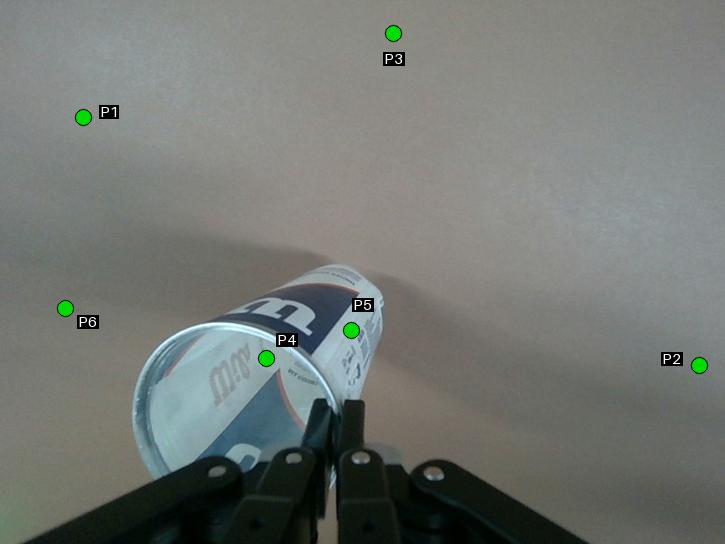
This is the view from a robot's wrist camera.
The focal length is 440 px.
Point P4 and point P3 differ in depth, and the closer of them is point P4.
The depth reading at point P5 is 7.9 in.
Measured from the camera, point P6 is 16.1 in away.
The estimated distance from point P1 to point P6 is 6.9 in.
